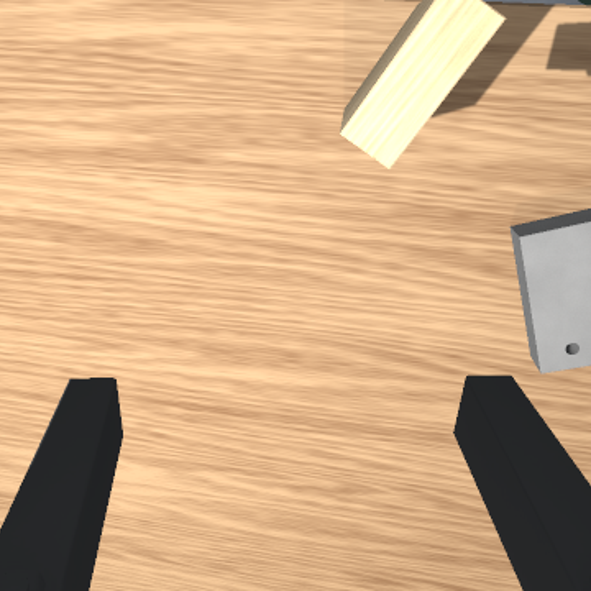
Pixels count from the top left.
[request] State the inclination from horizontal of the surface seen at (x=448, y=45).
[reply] 0 deg.
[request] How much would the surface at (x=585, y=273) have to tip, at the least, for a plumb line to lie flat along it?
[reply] 90 deg.
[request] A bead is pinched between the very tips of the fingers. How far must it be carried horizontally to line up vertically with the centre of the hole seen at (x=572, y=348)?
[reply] 9 inches.
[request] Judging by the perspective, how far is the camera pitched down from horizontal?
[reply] 69 deg.
